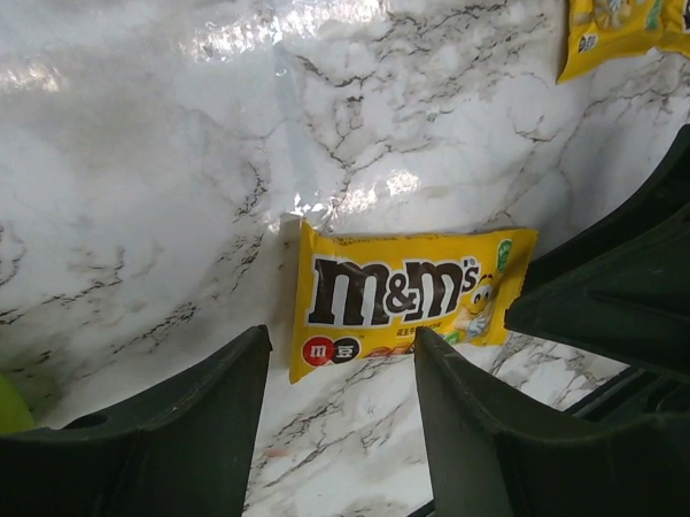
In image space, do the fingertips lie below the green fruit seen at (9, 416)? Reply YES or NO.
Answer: NO
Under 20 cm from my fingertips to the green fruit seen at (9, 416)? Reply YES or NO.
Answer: YES
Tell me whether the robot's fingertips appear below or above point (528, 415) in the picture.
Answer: above
